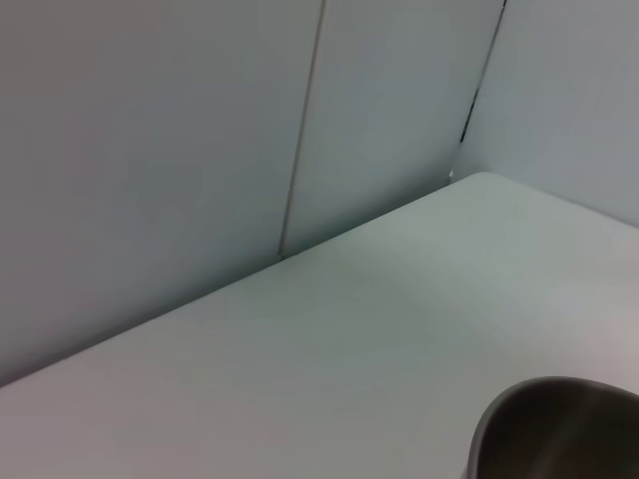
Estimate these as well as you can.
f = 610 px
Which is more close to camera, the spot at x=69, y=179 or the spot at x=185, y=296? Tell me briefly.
The spot at x=69, y=179 is closer to the camera.
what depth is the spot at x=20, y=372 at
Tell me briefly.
It's roughly 365 mm from the lens.
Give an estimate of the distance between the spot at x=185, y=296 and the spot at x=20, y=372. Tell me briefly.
Close to 125 mm.
